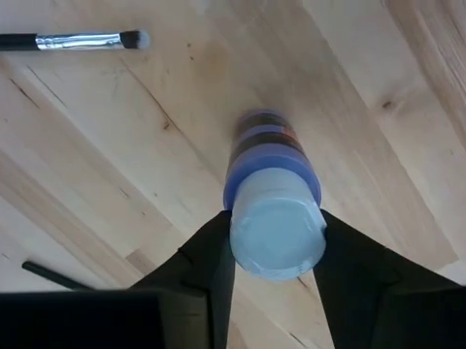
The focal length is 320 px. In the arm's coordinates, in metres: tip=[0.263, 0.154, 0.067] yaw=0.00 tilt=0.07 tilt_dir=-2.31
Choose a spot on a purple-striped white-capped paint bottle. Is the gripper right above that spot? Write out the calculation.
Purple-striped white-capped paint bottle: pixel (270, 198)
Where the gripper would land: (279, 225)
Gap right in the image ≈ -0.004 m
Gap up in the image ≈ 0.020 m
Image right, in the arm's axes = (cos(yaw), sin(yaw)) = (cos(0.00), sin(0.00)) = (1.000, 0.000)
Image up, in the arm's axes = (-sin(yaw), cos(yaw)) = (0.000, 1.000)
Move = gap right * image right + gap up * image up = -0.004 * (1.000, 0.000) + 0.020 * (0.000, 1.000) = (-0.004, 0.020) m
Target = tip + move = (0.263, 0.154) + (-0.004, 0.020) = (0.259, 0.174) m
Length of the move = sqrt((-0.004)^2 + 0.020^2) = 0.02040 m
Lined up (within 0.02 m)? 0.02040 >= 0.02, so no
